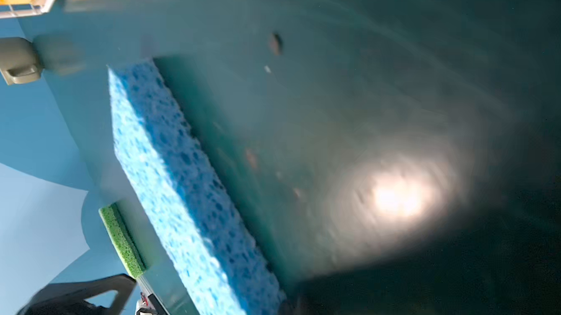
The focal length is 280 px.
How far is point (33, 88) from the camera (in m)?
0.573
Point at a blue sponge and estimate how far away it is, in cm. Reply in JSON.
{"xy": [207, 241], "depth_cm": 9.7}
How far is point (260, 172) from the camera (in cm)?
8.7
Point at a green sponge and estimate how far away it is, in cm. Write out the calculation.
Location: (109, 213)
Edge pixels: (106, 206), (138, 276)
Size in pixels = √((138 − 106)² + (276 − 206)²) = 77 px
Real size ≈ 11.3 cm
Depth = focal length × real size / size in pixels = 280 × 11.3 / 77 = 41.1 cm
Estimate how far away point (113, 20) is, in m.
0.135
